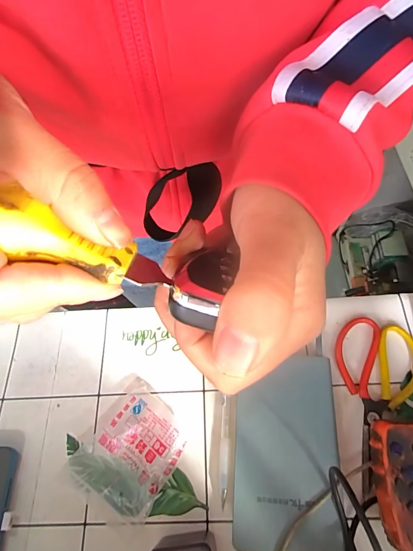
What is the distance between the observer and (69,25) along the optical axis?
0.112 meters

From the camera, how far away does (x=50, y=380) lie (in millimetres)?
382

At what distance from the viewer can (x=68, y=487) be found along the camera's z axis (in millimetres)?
335

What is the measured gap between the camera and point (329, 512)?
29.8 cm

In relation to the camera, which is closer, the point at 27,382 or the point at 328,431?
the point at 328,431

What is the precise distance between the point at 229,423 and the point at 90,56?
1.079 ft

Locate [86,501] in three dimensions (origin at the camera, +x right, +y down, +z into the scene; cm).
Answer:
(-11.8, 22.2, 32.8)

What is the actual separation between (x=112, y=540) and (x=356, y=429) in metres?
0.258

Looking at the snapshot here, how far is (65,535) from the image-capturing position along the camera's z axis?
1.039 ft

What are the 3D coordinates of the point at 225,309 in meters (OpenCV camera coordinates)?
(0.006, 0.010, 0.098)

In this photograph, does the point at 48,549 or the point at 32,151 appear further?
the point at 48,549

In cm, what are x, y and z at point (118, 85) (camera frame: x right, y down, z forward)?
(-3.6, -7.8, 13.6)

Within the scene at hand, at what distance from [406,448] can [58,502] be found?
0.330 meters

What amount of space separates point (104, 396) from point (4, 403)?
0.369 ft

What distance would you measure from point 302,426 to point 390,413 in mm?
91

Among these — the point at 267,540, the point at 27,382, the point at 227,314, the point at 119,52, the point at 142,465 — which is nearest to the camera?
the point at 227,314

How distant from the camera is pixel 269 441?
12.96 inches

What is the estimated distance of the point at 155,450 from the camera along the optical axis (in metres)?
0.324

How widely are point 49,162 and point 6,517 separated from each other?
1.199 ft

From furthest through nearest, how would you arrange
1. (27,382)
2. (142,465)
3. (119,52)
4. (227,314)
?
1. (27,382)
2. (142,465)
3. (119,52)
4. (227,314)

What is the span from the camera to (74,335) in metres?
0.409

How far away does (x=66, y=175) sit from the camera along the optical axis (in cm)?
10.4

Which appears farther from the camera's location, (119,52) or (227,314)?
(119,52)
